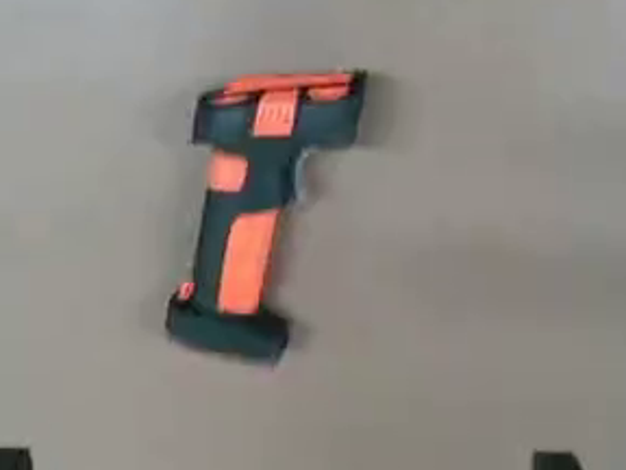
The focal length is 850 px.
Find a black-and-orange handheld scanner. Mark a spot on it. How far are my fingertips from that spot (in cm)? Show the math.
Where the fingertips would meet: pixel (287, 464), depth ≈ 15.6 cm
Black-and-orange handheld scanner: pixel (257, 122), depth ≈ 48.9 cm
Ahead = object depth - fingertip depth = 48.9 - 15.6 = 33.3 cm
Right of the fingertips ≈ -3.5 cm
Down from the fingertips ≈ -9.0 cm
Straight-line distance = sqrt(ahead^2 + right^2 + down^2) = sqrt(33.3^2 + (-3.5)^2 + (-9.0)^2) = 34.7 cm
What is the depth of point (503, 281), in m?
0.56
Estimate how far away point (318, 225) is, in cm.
55.4
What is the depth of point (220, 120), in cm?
49.0
